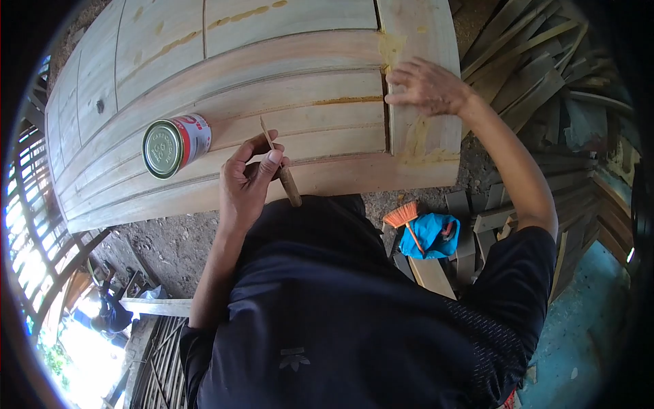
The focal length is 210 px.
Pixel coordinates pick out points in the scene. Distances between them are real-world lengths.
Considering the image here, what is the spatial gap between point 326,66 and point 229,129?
226mm

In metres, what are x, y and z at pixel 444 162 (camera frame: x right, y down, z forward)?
(0.254, -0.108, 0.406)

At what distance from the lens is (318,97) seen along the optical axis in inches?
13.60

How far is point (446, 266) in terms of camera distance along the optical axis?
154.5 cm

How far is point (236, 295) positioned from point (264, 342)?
4.92 inches

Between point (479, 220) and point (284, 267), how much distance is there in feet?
4.98

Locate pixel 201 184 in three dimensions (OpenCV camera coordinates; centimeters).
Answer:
(-29.7, -6.2, 41.6)

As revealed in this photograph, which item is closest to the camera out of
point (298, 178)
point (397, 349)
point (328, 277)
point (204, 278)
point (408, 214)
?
point (397, 349)

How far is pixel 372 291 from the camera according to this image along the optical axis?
0.22 metres

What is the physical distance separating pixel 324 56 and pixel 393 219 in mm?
1304

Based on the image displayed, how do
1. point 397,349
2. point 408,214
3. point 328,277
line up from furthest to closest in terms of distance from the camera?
1. point 408,214
2. point 328,277
3. point 397,349

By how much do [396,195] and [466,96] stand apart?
122.3 cm

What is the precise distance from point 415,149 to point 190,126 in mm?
439

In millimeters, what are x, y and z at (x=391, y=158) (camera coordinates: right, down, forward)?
(125, -107, 407)

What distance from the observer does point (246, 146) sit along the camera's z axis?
25.5cm

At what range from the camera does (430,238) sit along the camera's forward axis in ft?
4.50

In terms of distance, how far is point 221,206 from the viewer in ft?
0.84

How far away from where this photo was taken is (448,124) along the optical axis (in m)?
0.37

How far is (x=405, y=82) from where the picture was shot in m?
0.27

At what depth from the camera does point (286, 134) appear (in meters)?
0.38

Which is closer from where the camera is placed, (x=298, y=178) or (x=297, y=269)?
(x=297, y=269)

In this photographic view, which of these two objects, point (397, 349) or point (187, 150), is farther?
point (187, 150)
